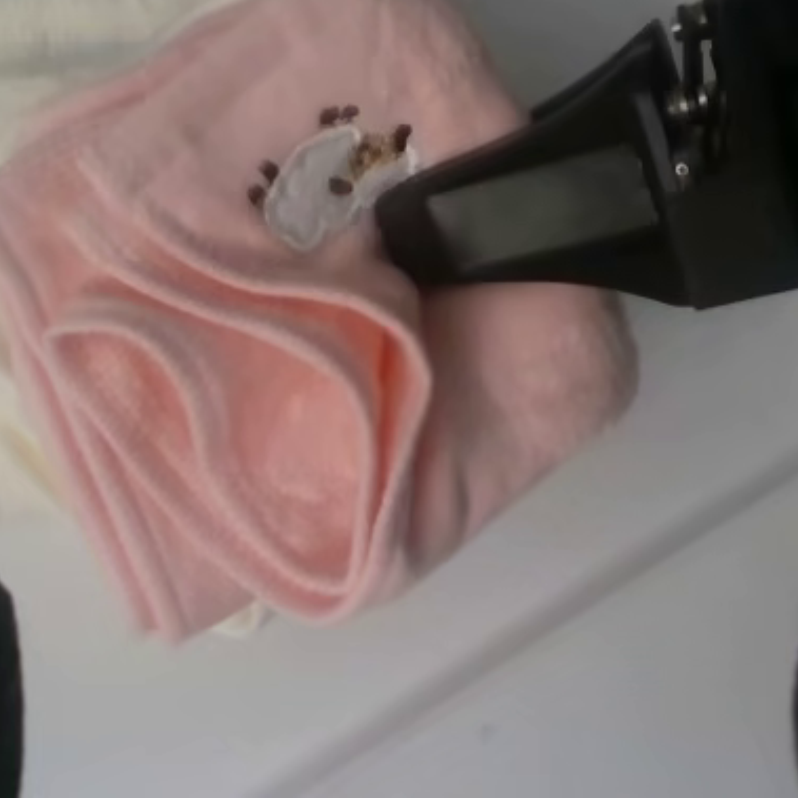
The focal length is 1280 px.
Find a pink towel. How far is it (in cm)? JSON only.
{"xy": [285, 430], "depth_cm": 27.6}
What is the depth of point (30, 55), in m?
0.340
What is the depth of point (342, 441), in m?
0.272
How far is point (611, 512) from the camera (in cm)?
37.9
